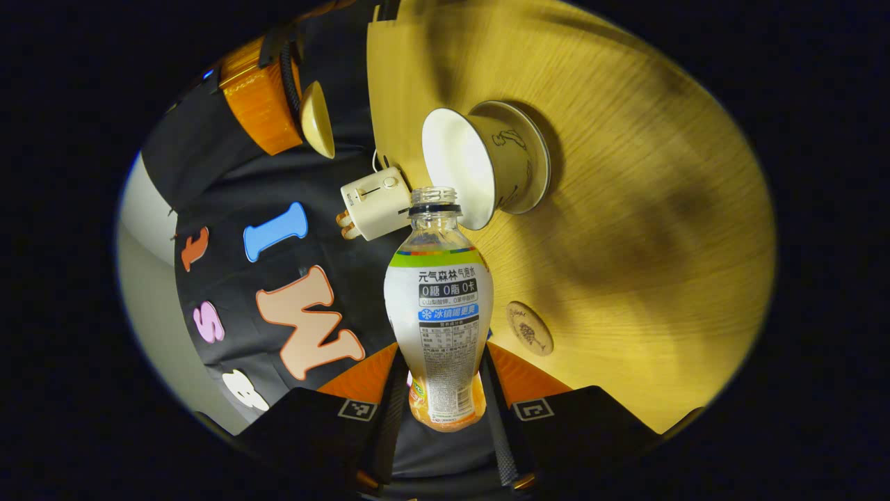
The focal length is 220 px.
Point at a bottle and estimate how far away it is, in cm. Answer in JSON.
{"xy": [437, 282], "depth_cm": 9.2}
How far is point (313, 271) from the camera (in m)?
0.62
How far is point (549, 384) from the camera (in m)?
0.08
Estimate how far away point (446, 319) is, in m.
0.09
